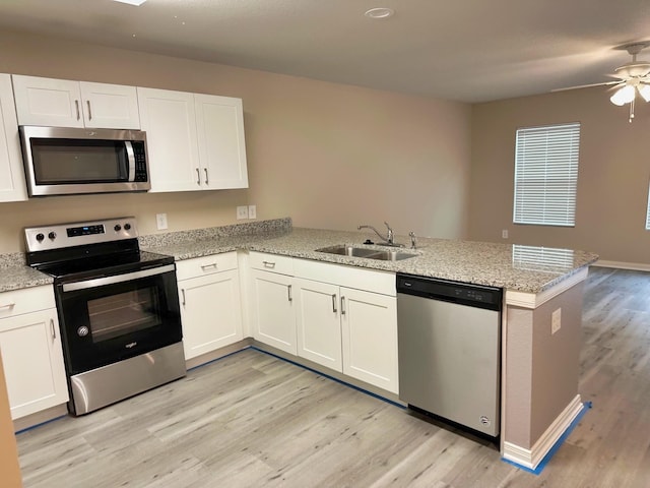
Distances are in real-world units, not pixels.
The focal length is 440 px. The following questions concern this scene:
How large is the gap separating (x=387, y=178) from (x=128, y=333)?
143 inches

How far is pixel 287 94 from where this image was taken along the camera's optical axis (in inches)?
167

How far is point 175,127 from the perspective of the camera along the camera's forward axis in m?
3.16

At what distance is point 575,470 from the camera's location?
6.73ft

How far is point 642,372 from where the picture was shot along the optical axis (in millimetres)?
2982

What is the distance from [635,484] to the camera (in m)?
1.95

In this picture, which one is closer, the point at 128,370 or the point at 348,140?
the point at 128,370

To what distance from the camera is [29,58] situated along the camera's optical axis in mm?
2762

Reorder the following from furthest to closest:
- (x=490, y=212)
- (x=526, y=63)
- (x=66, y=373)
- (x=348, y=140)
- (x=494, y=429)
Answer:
(x=490, y=212), (x=348, y=140), (x=526, y=63), (x=66, y=373), (x=494, y=429)

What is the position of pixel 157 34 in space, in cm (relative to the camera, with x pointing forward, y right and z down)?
(285, -108, -136)

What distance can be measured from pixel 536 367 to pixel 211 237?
268 cm

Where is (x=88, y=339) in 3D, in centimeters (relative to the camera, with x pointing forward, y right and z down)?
(264, -142, 57)

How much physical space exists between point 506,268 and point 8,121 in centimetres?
282

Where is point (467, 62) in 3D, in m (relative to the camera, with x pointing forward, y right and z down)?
(3.97, 1.29, -1.64)

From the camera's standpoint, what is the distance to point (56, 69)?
9.41 feet

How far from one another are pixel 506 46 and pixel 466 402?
2.76 m

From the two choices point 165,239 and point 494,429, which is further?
point 165,239

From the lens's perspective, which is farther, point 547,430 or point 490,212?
point 490,212

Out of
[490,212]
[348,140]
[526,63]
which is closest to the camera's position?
[526,63]

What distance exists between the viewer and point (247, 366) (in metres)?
3.31

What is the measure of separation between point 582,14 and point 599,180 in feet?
12.1

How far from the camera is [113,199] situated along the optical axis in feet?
10.5

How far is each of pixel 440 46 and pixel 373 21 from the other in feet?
2.81
